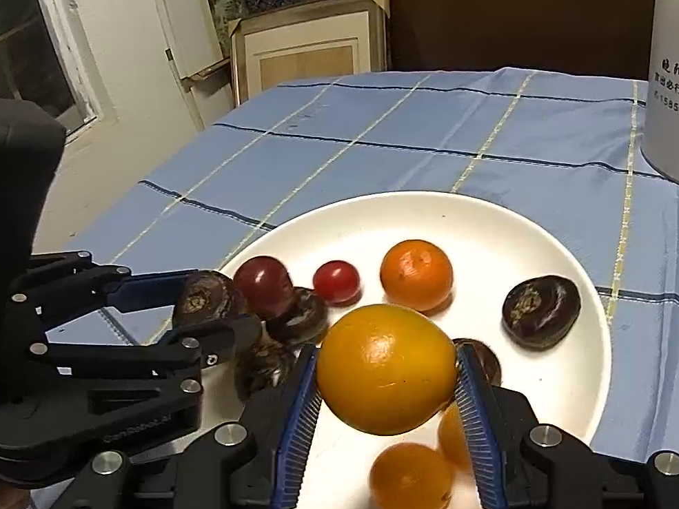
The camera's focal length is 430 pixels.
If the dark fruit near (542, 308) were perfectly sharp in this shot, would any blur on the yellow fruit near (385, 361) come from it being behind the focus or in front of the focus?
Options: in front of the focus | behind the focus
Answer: in front of the focus
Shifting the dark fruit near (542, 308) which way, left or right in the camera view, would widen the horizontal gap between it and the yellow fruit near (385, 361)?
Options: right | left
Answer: right
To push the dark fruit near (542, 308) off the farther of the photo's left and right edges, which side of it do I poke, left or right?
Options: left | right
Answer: right
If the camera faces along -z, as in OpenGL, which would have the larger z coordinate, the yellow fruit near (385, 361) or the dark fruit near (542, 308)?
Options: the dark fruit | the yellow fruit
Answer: the yellow fruit
